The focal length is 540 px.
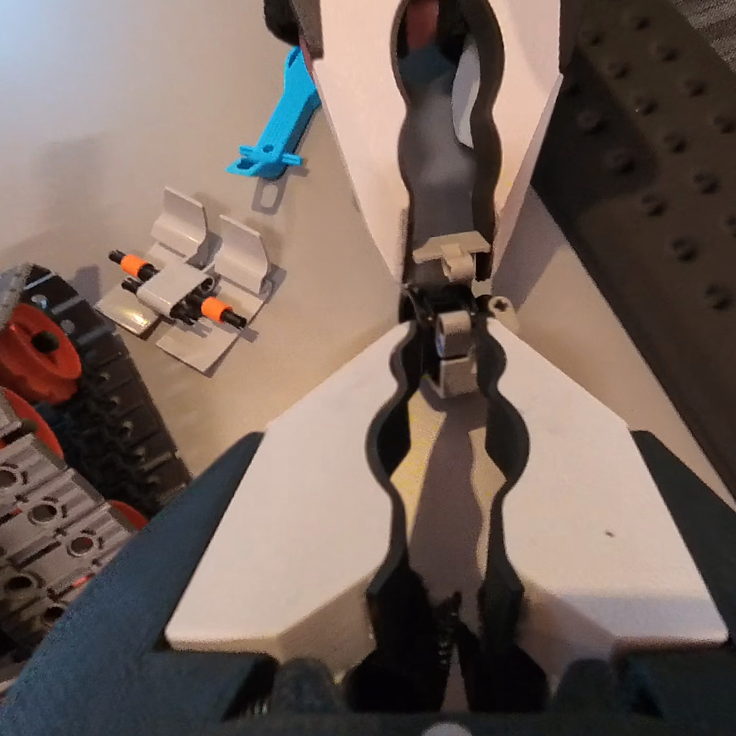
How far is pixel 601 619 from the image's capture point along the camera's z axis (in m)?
0.060

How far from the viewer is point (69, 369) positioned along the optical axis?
0.213m

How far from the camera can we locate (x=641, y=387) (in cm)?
18.6

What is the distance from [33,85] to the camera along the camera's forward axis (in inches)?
11.47

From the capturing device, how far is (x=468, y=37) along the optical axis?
0.600 feet

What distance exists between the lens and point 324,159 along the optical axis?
0.816ft

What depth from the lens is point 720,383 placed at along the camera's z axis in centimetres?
16.5

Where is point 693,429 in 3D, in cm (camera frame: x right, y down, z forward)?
(11.5, 2.2, 17.3)

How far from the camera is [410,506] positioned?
0.611 feet

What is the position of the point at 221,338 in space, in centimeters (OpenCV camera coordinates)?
(-5.3, -1.0, 22.1)

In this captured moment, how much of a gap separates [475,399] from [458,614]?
73 millimetres

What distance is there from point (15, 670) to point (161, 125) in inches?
8.81

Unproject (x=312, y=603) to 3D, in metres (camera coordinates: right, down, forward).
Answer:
(-0.006, 0.029, 0.068)

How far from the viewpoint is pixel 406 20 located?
18.5cm
